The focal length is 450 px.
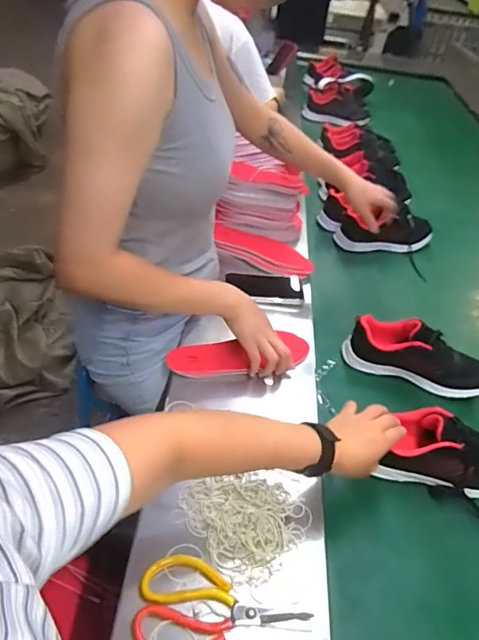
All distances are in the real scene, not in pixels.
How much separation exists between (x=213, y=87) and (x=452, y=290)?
26.61 inches

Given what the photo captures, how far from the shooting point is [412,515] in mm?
610

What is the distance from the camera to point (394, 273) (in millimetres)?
1051

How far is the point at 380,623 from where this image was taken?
1.650 feet

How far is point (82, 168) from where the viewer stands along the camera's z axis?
51.7 centimetres

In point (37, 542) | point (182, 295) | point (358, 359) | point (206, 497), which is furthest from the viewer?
point (358, 359)

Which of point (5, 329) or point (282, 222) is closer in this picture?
point (282, 222)

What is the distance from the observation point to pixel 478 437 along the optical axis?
25.01 inches

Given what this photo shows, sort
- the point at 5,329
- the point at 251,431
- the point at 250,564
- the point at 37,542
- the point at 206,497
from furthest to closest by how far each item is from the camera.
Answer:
the point at 5,329 > the point at 206,497 > the point at 250,564 > the point at 251,431 > the point at 37,542

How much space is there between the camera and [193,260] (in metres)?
0.75

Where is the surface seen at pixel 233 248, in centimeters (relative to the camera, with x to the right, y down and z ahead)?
(-1.4, -15.3, 98.9)

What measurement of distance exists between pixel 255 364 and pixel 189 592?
13.21 inches

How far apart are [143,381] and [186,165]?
1.174 feet

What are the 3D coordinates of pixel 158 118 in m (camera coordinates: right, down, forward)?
(-0.091, -0.224, 0.522)

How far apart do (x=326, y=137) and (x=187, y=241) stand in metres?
0.95

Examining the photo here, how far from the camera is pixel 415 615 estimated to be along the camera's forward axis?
511 millimetres

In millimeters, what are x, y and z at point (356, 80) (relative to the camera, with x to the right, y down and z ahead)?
(485, -985, 1944)

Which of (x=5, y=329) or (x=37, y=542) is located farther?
(x=5, y=329)

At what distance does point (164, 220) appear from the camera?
26.01 inches

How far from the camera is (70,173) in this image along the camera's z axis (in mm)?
517

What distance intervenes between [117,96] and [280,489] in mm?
506

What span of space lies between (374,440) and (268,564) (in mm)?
200

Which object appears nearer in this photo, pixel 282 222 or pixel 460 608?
pixel 460 608
